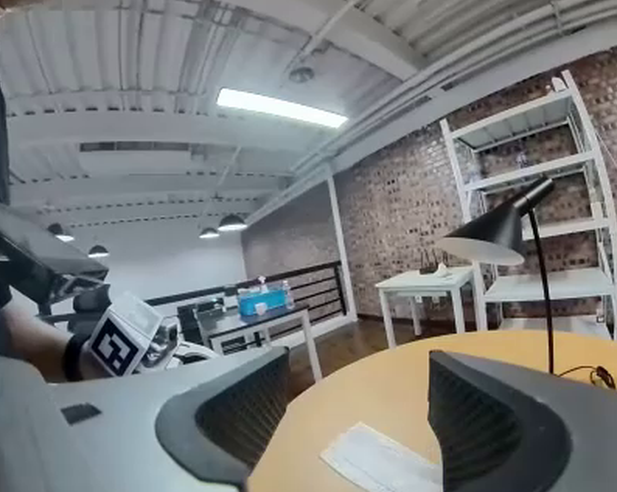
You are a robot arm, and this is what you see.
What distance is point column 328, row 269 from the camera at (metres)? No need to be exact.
I'd say 3.64 m.
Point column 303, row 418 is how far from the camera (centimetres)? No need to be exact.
Close to 54 cm.
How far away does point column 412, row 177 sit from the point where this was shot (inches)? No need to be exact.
Point column 412, row 177 sits about 95 in away.
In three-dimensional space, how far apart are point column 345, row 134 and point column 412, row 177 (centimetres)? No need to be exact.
It's about 96 cm.
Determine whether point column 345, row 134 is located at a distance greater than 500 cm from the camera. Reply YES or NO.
NO
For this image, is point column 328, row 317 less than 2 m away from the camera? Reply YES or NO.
NO
